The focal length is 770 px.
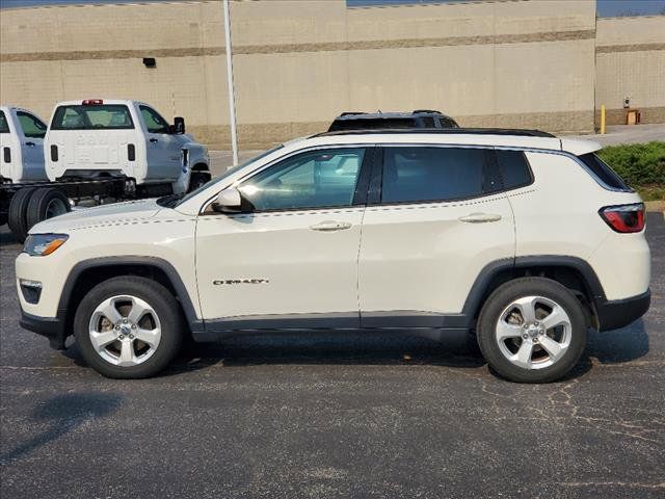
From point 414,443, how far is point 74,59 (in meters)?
35.4

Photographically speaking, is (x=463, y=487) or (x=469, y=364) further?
(x=469, y=364)

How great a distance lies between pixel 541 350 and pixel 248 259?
7.11 feet

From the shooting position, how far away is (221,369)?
234 inches

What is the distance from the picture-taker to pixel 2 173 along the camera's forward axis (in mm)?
13445

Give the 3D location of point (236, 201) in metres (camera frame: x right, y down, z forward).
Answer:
(-0.67, -0.34, 5.34)

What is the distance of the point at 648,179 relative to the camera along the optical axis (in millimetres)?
14805

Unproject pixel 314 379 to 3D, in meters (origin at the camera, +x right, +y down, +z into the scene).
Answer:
(-0.13, 0.95, 5.61)

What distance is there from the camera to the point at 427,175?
5.50 meters

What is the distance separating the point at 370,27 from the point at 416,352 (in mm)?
30802

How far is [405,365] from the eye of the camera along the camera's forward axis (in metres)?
5.91

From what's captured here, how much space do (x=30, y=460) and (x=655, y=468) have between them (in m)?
3.42

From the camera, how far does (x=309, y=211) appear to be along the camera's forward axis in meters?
5.45

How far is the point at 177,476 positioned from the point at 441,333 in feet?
7.11

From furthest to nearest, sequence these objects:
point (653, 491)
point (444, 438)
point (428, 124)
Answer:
point (428, 124) → point (444, 438) → point (653, 491)

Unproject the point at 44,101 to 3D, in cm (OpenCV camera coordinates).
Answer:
(-1374, -706, 3653)

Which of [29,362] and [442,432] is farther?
[29,362]

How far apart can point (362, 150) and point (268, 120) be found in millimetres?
31367

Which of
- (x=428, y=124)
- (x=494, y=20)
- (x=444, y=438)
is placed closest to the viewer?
(x=444, y=438)

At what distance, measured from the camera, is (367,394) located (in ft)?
17.3

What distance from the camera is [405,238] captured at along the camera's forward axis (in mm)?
5336

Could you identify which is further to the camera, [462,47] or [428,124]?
[462,47]

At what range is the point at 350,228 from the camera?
5.36 metres
